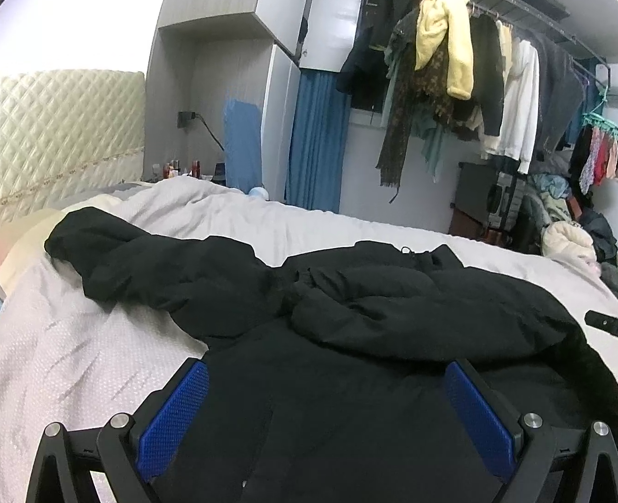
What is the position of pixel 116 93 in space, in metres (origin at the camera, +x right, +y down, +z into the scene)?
(-0.709, -0.595, 0.739)

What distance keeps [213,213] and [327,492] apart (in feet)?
2.384

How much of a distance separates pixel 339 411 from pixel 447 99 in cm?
130.8

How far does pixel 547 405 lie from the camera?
211 millimetres

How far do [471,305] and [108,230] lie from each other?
554 millimetres

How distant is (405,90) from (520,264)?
3.304 feet

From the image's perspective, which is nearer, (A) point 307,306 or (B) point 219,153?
(A) point 307,306

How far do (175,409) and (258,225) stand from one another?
66.5cm

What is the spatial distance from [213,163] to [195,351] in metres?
1.296

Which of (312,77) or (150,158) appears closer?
(150,158)

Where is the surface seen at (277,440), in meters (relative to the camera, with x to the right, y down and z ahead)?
(-0.028, 0.149, 0.189)

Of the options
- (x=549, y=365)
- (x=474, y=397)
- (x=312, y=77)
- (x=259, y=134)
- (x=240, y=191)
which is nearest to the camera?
(x=474, y=397)

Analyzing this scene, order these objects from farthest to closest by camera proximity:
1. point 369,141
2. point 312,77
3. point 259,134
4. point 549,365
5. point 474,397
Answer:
point 369,141, point 312,77, point 259,134, point 549,365, point 474,397

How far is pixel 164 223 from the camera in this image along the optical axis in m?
0.599

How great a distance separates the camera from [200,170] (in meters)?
1.424

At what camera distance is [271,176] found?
1.679m

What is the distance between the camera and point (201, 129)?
4.428ft

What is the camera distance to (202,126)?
134.2 cm

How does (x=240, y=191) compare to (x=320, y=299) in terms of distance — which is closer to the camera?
(x=320, y=299)

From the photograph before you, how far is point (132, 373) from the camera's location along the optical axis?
0.831 feet

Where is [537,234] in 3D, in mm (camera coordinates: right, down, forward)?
(1579, -162, 1508)

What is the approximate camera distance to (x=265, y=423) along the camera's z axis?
20.4 centimetres

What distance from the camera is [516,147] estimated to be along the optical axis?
1.089 metres
